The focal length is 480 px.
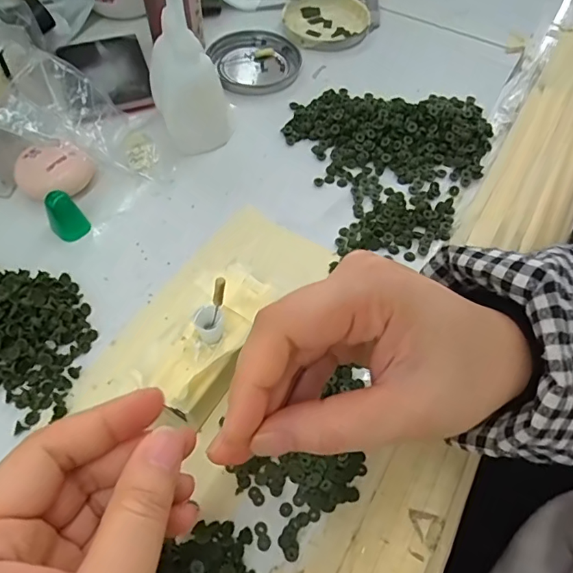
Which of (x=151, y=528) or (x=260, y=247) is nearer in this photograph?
(x=151, y=528)

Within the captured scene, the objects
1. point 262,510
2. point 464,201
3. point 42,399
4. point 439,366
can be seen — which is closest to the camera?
point 439,366

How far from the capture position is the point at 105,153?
0.331m

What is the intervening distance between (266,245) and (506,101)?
248mm

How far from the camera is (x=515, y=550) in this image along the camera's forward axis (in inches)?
13.65

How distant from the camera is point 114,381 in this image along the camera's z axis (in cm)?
26.0

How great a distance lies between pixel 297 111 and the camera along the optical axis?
0.384 meters

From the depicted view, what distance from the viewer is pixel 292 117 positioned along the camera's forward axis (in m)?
0.377

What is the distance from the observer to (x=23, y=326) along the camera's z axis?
0.261m

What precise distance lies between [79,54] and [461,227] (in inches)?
13.55

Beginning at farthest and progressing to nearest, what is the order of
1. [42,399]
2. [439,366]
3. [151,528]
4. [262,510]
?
[42,399] → [262,510] → [439,366] → [151,528]

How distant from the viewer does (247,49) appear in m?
0.431

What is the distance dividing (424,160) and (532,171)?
7.9 cm

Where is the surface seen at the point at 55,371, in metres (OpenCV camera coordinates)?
(-0.124, 0.045, 0.259)

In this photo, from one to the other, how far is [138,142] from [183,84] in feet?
0.209

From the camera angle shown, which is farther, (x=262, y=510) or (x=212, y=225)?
(x=212, y=225)

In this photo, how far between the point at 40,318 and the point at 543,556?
36.2cm

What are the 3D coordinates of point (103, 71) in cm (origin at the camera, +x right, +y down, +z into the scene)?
(-14.9, -17.5, 39.3)

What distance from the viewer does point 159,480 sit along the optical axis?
0.163 m

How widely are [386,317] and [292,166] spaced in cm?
20.8

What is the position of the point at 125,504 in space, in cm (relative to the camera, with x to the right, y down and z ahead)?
(-5.1, 6.9, 15.3)

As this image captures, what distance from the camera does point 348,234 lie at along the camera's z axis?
31.7 centimetres
